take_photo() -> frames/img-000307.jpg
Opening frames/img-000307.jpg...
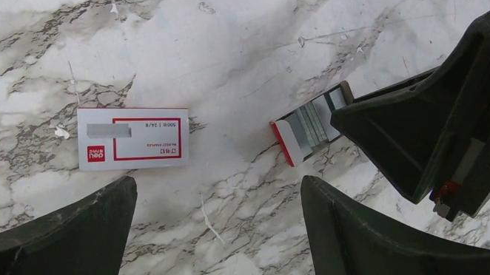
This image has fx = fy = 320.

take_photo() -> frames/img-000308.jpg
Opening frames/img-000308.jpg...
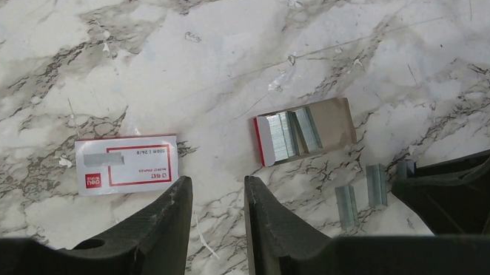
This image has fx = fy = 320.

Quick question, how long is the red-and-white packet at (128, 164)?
Approximately 6.9 cm.
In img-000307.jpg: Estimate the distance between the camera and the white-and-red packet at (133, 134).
Roughly 20.4 cm from the viewpoint.
